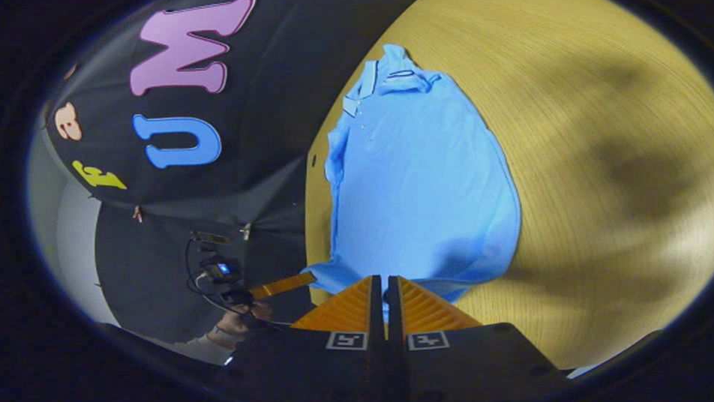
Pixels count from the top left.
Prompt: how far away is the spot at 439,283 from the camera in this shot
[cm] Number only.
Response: 14.9

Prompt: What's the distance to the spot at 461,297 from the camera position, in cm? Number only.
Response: 19.1

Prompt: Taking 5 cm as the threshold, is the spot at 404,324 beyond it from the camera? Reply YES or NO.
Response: YES.

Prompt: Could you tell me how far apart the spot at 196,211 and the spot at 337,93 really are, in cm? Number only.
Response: 76.0

